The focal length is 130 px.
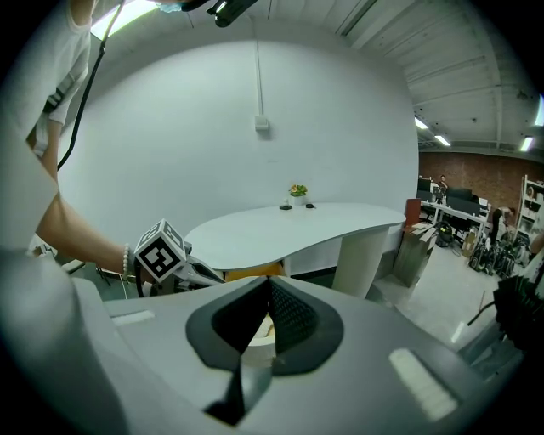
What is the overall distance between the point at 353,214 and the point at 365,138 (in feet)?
2.512

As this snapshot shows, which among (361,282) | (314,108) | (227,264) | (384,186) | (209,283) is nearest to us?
(209,283)

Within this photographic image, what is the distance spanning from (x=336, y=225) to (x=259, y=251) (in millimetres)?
350

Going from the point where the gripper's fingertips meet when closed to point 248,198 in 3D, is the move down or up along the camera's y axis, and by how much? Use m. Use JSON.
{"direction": "up", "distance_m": 0.165}

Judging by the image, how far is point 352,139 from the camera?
33.27 inches

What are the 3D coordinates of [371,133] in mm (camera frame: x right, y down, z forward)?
(876, -706, 843)

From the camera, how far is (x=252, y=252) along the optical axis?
14.80 inches

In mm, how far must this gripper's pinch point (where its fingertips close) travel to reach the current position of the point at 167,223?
210

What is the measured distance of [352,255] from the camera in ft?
2.291

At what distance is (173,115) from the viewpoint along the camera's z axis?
65.2 centimetres

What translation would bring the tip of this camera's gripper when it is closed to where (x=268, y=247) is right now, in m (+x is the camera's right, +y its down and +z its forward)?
(-0.004, 0.053, 0.291)

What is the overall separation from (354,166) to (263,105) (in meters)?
0.828

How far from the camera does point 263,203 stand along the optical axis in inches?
35.58

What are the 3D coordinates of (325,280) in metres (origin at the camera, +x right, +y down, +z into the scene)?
(0.554, 0.681, 1.170)

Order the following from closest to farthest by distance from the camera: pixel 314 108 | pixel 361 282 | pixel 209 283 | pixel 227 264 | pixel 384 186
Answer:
pixel 209 283 < pixel 227 264 < pixel 361 282 < pixel 314 108 < pixel 384 186

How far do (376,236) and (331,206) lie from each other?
347 millimetres

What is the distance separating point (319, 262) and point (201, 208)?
3.640 ft

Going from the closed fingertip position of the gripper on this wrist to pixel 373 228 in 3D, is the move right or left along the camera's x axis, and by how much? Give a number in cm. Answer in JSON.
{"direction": "right", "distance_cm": 45.2}

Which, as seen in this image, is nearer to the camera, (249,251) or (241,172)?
(249,251)

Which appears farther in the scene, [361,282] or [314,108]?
[314,108]

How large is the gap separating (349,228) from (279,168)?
1.944ft

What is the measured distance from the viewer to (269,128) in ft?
2.540

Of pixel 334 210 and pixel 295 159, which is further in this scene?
pixel 295 159

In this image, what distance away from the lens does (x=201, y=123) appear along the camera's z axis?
705mm

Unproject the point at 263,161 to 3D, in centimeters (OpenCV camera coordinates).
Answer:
(-5.3, -36.1, 82.9)

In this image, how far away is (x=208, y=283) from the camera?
216 mm

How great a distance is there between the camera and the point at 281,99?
28.39 inches
